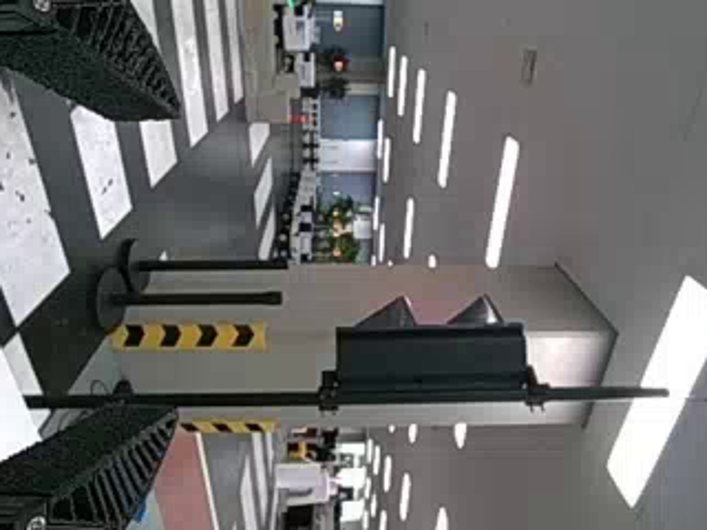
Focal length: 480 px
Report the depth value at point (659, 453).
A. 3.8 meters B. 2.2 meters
B
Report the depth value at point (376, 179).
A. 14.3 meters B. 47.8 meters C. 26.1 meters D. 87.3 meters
A
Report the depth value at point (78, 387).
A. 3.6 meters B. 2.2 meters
B
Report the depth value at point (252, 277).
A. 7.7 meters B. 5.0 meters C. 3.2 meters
C
